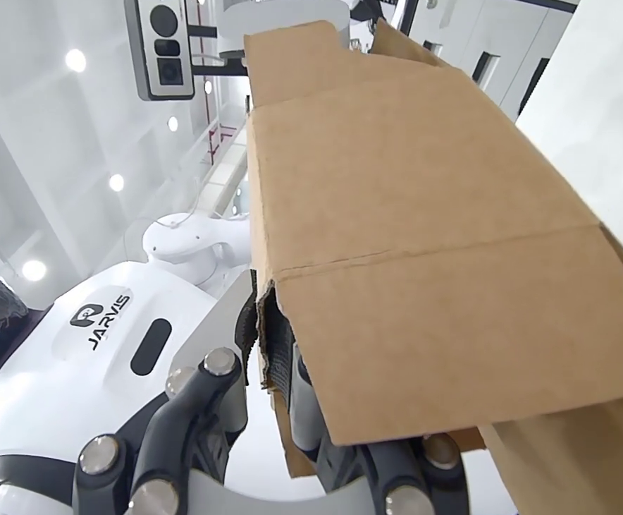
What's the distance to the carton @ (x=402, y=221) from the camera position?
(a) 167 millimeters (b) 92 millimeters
b
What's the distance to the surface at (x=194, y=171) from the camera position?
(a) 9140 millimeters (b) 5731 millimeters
b
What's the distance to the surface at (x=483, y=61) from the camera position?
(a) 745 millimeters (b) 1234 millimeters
a
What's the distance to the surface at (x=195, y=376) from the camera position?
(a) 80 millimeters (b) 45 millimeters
a
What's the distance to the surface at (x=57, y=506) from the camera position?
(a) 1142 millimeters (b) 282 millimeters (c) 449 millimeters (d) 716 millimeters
b
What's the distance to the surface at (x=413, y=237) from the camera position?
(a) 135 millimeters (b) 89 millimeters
b
